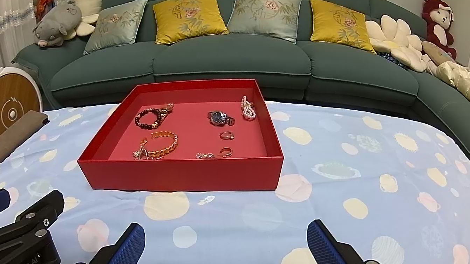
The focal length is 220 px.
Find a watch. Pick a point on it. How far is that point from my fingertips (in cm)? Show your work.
Where the fingertips would meet: at (225, 220), depth ~ 12.9 cm
Watch: at (219, 118), depth ~ 35.1 cm
Ahead = object depth - fingertip depth = 35.1 - 12.9 = 22.2 cm
Right of the fingertips ~ -0.9 cm
Down from the fingertips ~ -10.8 cm
Straight-line distance = sqrt(ahead**2 + right**2 + down**2) = sqrt(22.2**2 + (-0.9)**2 + (-10.8)**2) = 24.7 cm
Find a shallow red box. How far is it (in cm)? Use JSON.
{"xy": [108, 164], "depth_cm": 21.8}
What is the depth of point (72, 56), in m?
1.03
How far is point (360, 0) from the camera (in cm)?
102.6
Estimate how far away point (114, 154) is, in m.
0.30
